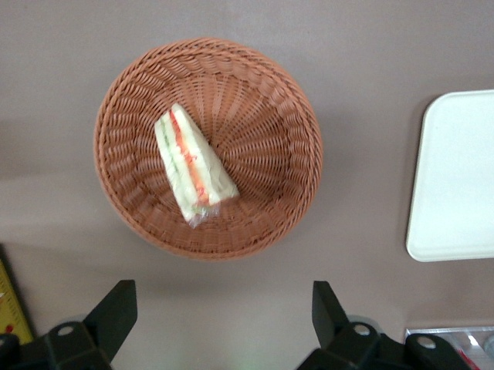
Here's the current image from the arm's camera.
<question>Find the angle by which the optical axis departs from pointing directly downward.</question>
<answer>21 degrees</answer>
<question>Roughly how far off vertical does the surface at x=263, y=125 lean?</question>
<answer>83 degrees</answer>
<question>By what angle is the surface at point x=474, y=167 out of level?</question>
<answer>0 degrees</answer>
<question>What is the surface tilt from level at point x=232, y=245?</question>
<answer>58 degrees</answer>
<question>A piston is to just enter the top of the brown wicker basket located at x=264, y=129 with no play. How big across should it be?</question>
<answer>0.27 m</answer>
